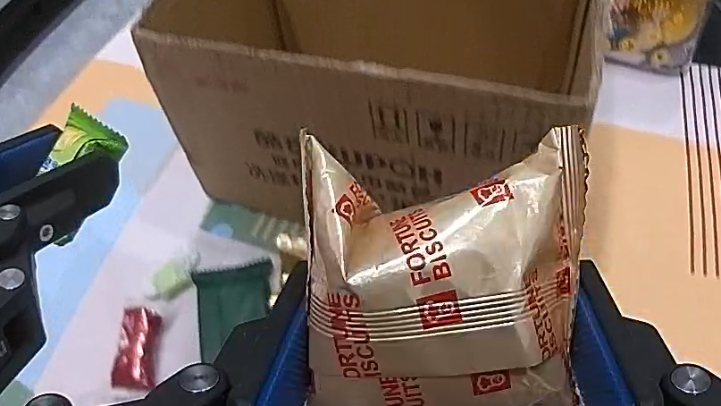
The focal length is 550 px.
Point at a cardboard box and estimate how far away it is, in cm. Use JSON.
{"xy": [427, 46], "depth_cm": 39.9}
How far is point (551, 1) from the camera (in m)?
0.347
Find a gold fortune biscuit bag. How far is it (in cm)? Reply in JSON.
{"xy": [437, 309], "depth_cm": 8.9}
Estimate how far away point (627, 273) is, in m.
0.325
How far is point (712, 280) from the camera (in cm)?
31.8
